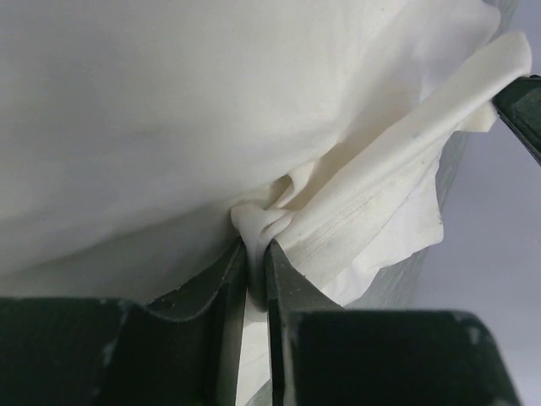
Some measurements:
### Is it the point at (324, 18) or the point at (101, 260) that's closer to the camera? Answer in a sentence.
The point at (101, 260) is nearer.

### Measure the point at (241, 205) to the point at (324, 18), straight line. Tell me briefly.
Around 0.086 meters, point to point.

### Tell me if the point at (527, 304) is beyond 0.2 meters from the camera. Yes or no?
yes

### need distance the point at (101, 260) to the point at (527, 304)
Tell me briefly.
0.632 meters

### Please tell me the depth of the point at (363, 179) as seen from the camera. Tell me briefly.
0.157 meters.

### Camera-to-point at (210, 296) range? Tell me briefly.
Estimated at 0.081 meters.

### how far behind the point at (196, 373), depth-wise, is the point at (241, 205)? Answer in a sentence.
My estimate is 0.080 meters.

